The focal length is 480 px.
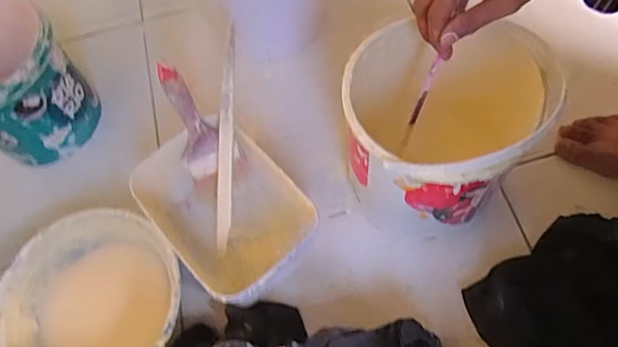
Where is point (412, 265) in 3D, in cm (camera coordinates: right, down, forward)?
(11.9, 10.5, 55.3)

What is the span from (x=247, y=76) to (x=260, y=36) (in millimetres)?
59

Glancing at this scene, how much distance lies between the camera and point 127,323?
1.766 ft

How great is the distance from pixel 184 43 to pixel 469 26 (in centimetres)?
48.8

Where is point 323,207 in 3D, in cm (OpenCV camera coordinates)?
(1.7, 4.2, 58.7)

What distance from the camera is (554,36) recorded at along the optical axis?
2.005ft

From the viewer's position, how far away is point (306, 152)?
2.078ft

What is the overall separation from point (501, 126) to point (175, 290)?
439 millimetres

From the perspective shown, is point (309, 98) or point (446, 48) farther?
point (309, 98)

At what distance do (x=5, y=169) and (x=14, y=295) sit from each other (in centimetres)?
32.2

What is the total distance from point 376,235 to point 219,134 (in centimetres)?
21.8

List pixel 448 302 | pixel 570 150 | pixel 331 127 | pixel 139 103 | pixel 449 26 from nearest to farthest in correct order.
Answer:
1. pixel 449 26
2. pixel 448 302
3. pixel 570 150
4. pixel 331 127
5. pixel 139 103

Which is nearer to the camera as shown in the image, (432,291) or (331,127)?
(432,291)

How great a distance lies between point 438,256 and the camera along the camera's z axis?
550 millimetres

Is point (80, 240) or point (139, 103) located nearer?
point (80, 240)

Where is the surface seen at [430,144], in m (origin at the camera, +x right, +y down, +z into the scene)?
(0.157, -0.038, 0.623)

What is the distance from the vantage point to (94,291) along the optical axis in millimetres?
551

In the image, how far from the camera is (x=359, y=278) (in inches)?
21.75

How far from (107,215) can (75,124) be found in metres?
0.158

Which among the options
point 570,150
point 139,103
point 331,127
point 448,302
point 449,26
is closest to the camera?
point 449,26

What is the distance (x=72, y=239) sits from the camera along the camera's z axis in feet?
1.813

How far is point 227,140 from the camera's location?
544 mm

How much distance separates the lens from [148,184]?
56.8cm
